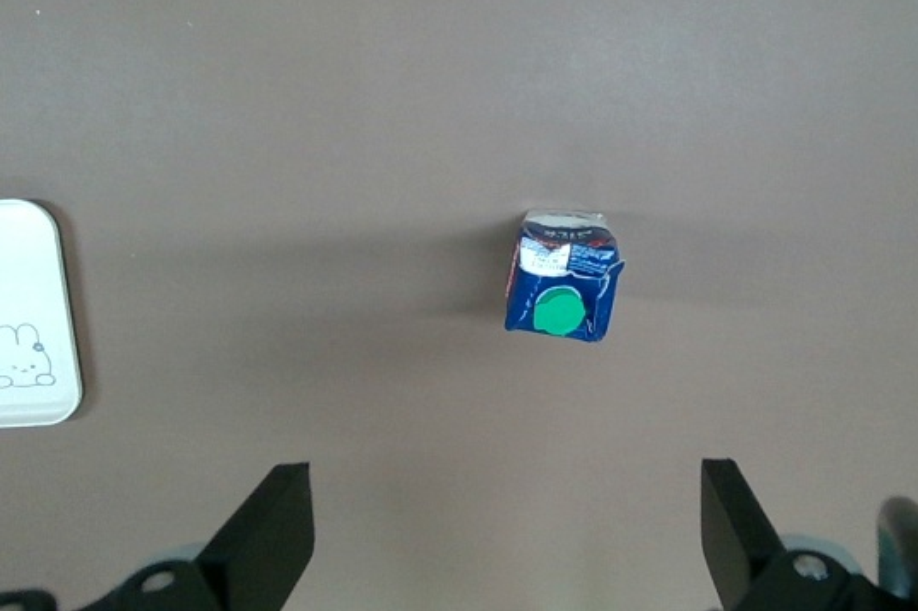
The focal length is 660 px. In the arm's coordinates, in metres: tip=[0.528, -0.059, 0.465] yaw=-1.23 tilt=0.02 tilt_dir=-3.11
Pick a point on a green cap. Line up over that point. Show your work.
Green cap: at (558, 306)
Going straight down, the gripper lands at: (531, 270)
Offset right in the picture ≈ 0.018 m
Offset up in the picture ≈ -0.024 m
Picture right, in the arm's axes = (cos(yaw), sin(yaw)) = (cos(-1.23), sin(-1.23)) = (0.334, -0.942)
Picture up, in the arm's axes = (-sin(yaw), cos(yaw)) = (0.942, 0.334)
Move = offset right × picture right + offset up × picture up = 0.018 × (0.334, -0.942) + (-0.024) × (0.942, 0.334) = (-0.017, -0.025) m
New position = tip + move = (0.528, -0.059) + (-0.017, -0.025) = (0.511, -0.084) m
Length of the move = √((-0.017)² + (-0.025)²) = 0.030 m
Lined up before moving (within 0.02 m)? 0.030 ≥ 0.02, so no
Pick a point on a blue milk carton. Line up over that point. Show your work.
Blue milk carton: at (567, 261)
Going straight down, the gripper lands at: (531, 270)
Offset right in the picture ≈ 0.024 m
Offset up in the picture ≈ 0.004 m
Picture right, in the arm's axes = (cos(yaw), sin(yaw)) = (cos(-1.23), sin(-1.23)) = (0.334, -0.942)
Picture up, in the arm's axes = (-sin(yaw), cos(yaw)) = (0.942, 0.334)
Move = offset right × picture right + offset up × picture up = 0.024 × (0.334, -0.942) + 0.004 × (0.942, 0.334) = (0.012, -0.021) m
New position = tip + move = (0.528, -0.059) + (0.012, -0.021) = (0.540, -0.080) m
Length of the move = √(0.012² + (-0.021)²) = 0.024 m
Lined up before moving (within 0.02 m)? 0.024 ≥ 0.02, so no
